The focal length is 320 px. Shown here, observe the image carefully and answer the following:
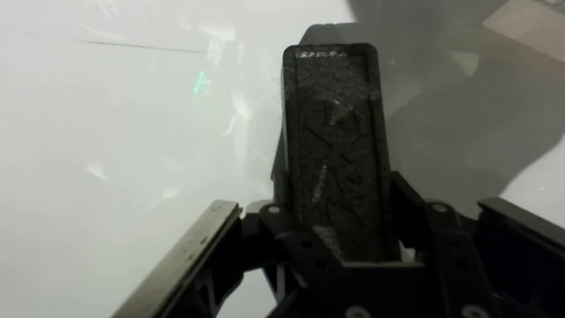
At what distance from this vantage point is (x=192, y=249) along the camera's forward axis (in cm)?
9.8

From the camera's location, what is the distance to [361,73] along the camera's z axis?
0.161m

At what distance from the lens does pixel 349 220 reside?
14.6cm

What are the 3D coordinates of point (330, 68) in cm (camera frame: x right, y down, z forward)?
(2.4, -4.5, 16.1)

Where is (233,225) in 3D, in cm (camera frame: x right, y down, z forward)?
(-1.7, 2.3, 11.2)

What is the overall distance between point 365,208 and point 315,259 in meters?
0.065

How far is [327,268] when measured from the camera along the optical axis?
86 millimetres

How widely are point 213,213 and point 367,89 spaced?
0.096 m

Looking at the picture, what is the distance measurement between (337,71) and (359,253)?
0.087 metres

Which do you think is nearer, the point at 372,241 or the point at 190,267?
the point at 190,267

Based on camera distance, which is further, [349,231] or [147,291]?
[349,231]

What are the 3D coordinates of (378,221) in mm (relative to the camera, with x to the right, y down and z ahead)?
(44, 28, 147)

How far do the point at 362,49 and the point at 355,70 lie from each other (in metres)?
0.012

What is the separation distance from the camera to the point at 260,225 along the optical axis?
4.75 inches

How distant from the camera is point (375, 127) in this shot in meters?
0.155

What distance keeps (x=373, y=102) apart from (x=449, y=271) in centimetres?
9.2

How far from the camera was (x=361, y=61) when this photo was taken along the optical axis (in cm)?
16.3

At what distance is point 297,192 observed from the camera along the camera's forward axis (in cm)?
14.7

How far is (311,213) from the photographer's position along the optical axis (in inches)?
5.73

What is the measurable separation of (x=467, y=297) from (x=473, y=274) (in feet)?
0.040

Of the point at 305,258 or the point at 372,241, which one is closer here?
the point at 305,258
